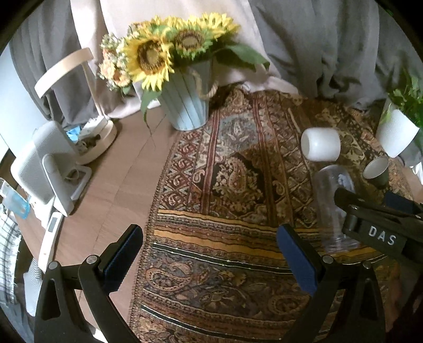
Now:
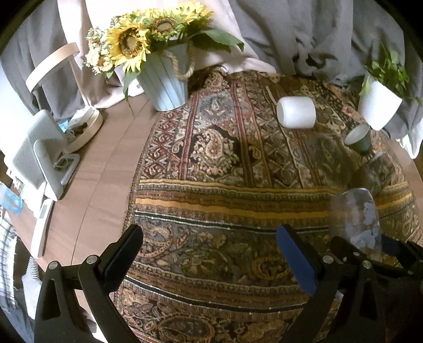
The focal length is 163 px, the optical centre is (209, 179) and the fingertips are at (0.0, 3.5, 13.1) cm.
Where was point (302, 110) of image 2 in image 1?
[327, 143]
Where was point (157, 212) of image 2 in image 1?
[178, 247]
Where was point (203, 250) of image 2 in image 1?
[223, 288]
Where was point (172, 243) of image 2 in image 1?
[192, 280]
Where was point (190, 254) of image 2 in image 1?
[210, 291]
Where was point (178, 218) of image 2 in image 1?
[199, 255]
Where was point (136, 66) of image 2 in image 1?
[157, 85]
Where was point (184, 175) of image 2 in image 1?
[206, 209]
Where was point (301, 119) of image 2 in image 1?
[326, 152]
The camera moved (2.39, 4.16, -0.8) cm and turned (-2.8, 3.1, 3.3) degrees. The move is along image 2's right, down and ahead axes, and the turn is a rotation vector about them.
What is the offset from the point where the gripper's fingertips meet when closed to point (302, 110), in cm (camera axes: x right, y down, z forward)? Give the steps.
Same point in image 1: (327, 143)
Lens distortion: too large to triangulate
Estimated depth ≈ 24.5 cm
Right of the camera ≈ 17.1 cm
Down from the camera ≈ -12.7 cm
Offset = (right, down, depth) − fingertips = (17.1, -12.7, 24.5) − (0.0, 3.5, 13.1) = (17.1, -16.2, 11.4) cm
Between the fingers? no
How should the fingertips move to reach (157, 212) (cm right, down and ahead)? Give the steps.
Same point in image 1: (178, 247)
Lens distortion: too large to triangulate
Estimated depth ≈ 22.6 cm
Right of the camera ≈ -7.5 cm
Down from the camera ≈ 4.9 cm
Offset = (right, down, depth) − fingertips = (-7.5, 4.9, 22.6) − (0.0, 3.5, 13.1) = (-7.5, 1.4, 9.5) cm
Between the fingers? no
